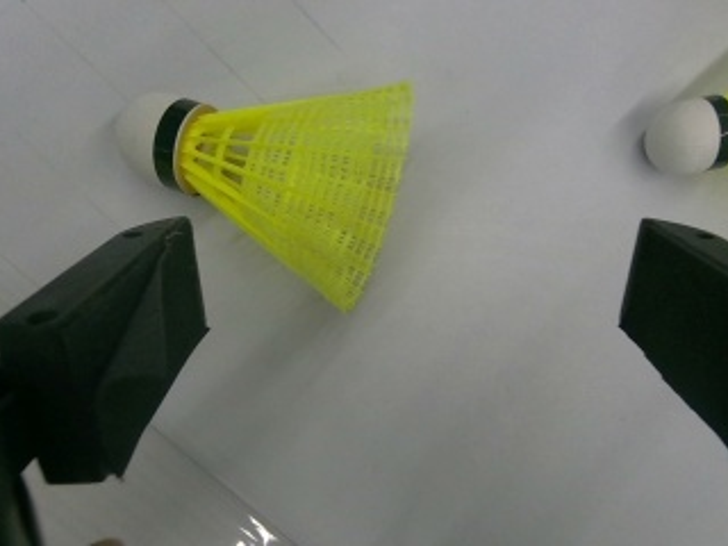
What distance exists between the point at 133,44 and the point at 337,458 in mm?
148

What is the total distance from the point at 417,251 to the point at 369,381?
0.048 m

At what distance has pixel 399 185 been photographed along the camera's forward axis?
169 millimetres

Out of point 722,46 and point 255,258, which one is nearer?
point 255,258

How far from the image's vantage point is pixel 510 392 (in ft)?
0.590

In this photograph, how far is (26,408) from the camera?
0.065m

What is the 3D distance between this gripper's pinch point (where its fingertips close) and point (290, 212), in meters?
0.034

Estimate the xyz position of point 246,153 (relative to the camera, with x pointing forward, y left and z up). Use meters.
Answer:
(0.127, 0.029, 0.030)

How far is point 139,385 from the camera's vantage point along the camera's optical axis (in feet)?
0.251

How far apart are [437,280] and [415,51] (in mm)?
80

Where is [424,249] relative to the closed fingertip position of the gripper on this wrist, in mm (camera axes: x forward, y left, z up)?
(65, -10, 4)

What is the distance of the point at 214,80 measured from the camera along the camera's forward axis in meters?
0.159

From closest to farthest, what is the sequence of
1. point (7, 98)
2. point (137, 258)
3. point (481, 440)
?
point (137, 258) → point (7, 98) → point (481, 440)

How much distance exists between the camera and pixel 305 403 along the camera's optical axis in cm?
16.8

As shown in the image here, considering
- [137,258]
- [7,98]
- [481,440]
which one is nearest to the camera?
[137,258]

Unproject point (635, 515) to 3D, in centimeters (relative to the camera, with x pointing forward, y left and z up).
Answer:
(19.1, -11.0, -9.8)

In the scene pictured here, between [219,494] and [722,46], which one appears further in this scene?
[722,46]

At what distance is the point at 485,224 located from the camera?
176mm

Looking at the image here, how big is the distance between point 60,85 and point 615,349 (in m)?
0.210

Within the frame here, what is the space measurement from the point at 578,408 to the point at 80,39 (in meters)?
0.210

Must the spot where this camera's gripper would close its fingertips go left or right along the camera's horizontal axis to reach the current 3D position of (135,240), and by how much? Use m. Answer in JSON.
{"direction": "left", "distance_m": 0.050}

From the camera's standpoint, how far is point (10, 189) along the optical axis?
15.1cm

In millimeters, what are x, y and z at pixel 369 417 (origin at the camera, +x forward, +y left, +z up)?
(172, -2, -50)

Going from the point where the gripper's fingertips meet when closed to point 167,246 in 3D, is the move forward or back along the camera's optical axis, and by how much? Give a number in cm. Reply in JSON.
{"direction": "back", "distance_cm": 2.1}

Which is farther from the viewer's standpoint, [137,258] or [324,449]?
[324,449]

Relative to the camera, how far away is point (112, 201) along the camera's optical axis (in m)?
0.156

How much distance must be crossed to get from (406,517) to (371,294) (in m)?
0.081
